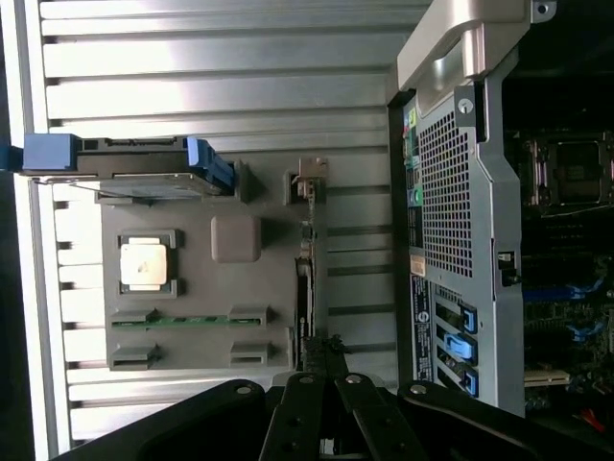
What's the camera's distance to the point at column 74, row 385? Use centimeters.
38 cm
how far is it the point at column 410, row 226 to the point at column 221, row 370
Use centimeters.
23 cm
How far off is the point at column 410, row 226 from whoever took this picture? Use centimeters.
36 cm
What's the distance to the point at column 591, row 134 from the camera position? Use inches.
14 in
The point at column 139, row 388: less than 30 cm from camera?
no
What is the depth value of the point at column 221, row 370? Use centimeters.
38 cm
